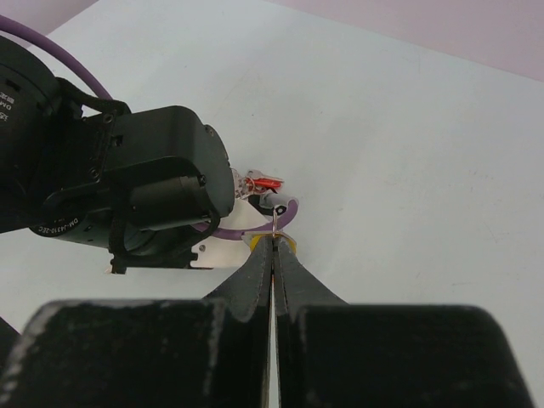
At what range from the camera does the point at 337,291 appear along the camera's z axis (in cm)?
38.1

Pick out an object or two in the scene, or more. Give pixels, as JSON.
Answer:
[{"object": "yellow key", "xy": [254, 241]}]

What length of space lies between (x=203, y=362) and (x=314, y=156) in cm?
45.6

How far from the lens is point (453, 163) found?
46.0 cm

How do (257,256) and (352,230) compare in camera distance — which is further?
(352,230)

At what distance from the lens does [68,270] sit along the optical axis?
16.03 inches

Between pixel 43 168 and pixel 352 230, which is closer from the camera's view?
pixel 43 168

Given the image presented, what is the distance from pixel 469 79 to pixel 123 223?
57.3 cm

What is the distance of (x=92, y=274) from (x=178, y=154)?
1.046 feet

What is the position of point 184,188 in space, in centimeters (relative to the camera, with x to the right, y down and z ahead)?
(-4.9, -0.9, 17.8)

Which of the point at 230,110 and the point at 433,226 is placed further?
the point at 230,110

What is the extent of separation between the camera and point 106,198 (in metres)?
0.177

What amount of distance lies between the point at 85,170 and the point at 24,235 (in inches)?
14.23

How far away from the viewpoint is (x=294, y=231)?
0.421m

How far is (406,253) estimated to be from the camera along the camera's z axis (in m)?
0.399

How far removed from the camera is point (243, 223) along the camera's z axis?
0.880 ft

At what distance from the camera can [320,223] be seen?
424mm

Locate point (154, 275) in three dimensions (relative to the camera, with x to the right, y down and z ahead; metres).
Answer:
(-0.146, 0.084, 0.399)
